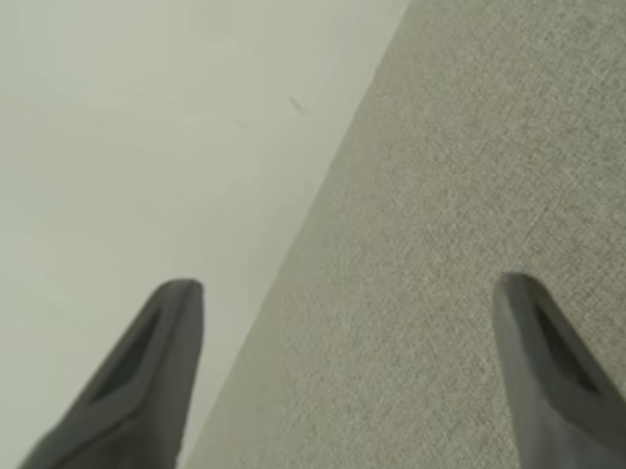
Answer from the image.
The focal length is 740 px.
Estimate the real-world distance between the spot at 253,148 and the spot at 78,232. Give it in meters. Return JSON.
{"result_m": 0.162}
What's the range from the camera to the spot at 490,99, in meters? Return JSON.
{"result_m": 0.253}
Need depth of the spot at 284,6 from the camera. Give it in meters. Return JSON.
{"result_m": 0.543}
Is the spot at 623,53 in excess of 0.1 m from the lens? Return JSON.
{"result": true}
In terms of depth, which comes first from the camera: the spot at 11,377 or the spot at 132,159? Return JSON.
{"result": "spot at 132,159"}
